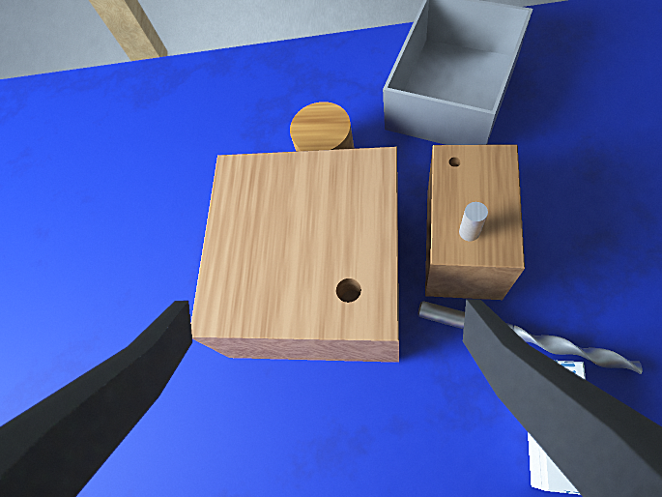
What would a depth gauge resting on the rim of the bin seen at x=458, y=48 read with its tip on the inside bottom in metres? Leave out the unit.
0.033
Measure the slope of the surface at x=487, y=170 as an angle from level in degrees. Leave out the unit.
0
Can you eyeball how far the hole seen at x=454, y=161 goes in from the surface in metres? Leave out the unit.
0.005
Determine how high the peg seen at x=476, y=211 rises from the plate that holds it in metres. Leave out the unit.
0.019
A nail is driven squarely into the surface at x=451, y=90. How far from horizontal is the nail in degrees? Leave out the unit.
90
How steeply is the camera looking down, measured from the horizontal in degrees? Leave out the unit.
66
